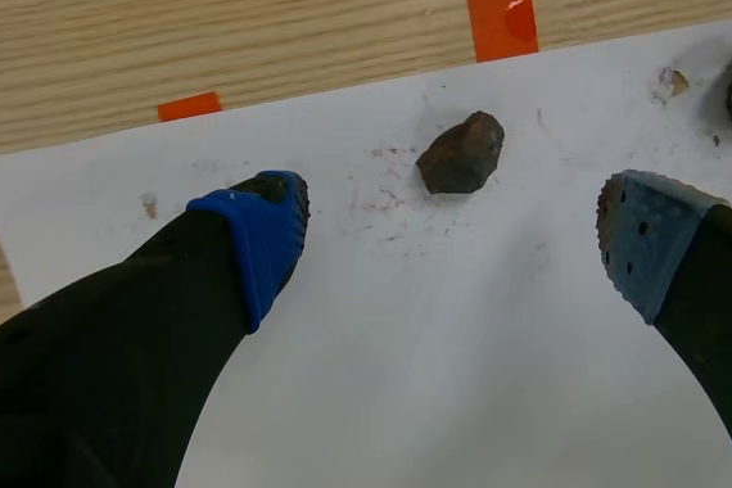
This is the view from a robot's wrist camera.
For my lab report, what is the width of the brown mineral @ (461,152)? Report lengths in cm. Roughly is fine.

Approximately 2 centimetres

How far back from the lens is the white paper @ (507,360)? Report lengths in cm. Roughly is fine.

Approximately 18 centimetres

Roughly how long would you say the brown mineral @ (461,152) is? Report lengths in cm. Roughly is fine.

Approximately 3 centimetres

